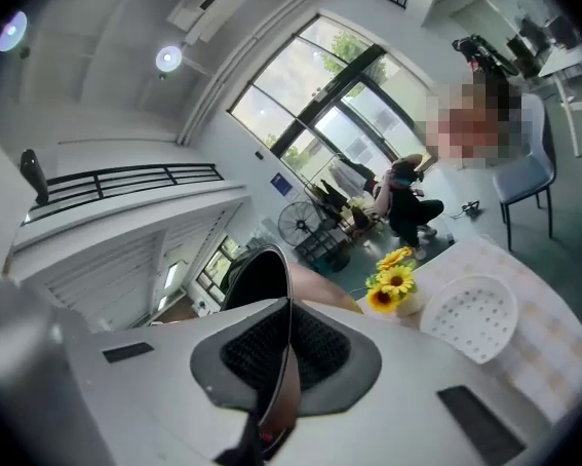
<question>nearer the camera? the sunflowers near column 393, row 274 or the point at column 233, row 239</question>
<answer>sunflowers near column 393, row 274</answer>
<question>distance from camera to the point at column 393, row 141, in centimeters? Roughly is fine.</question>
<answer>257</answer>
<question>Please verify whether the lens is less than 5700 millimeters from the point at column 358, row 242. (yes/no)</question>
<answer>yes</answer>
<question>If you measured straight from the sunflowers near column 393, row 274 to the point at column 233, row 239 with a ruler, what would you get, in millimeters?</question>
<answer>4321</answer>
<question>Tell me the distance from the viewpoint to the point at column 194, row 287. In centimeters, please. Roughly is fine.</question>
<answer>512</answer>
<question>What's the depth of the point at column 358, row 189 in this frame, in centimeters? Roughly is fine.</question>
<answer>265</answer>
